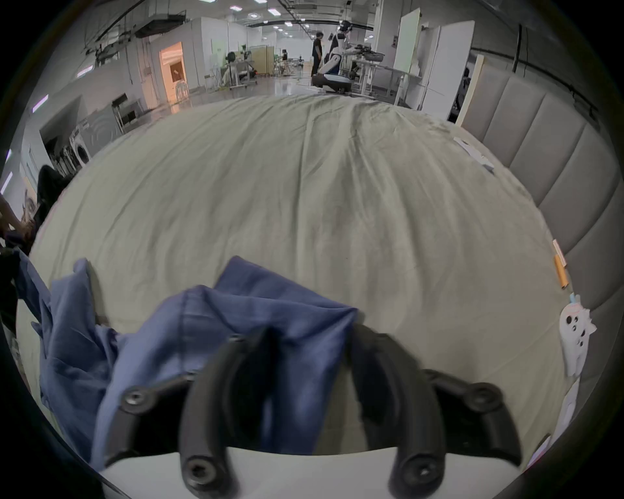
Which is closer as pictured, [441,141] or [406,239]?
[406,239]

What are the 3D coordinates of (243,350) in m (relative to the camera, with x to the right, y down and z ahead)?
(-0.034, 0.049, 0.077)

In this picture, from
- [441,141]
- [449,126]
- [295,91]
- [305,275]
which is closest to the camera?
[305,275]

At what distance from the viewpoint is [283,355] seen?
0.099 metres

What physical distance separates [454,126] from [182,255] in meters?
0.850

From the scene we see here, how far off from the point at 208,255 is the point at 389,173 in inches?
8.28

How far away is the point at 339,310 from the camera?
0.110 metres

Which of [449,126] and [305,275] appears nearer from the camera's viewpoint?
[305,275]

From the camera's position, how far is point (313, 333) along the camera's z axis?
104mm

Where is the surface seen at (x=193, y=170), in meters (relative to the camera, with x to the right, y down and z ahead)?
(-0.156, -0.104, 0.195)

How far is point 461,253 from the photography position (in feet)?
0.458

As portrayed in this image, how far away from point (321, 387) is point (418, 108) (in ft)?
11.379

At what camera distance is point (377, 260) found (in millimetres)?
134

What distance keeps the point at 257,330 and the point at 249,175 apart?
16.0cm

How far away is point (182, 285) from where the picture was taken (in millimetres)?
116

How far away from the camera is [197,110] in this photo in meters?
0.407

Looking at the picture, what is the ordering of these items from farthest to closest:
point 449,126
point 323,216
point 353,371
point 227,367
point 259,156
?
1. point 449,126
2. point 259,156
3. point 323,216
4. point 353,371
5. point 227,367

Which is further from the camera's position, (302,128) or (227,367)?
(302,128)

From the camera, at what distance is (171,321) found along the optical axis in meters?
0.095

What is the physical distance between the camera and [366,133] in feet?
0.879

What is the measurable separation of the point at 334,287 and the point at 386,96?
465.8 cm

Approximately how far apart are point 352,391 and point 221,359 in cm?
7.6

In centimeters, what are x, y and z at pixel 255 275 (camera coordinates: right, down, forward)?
(-3.9, 1.8, 12.2)
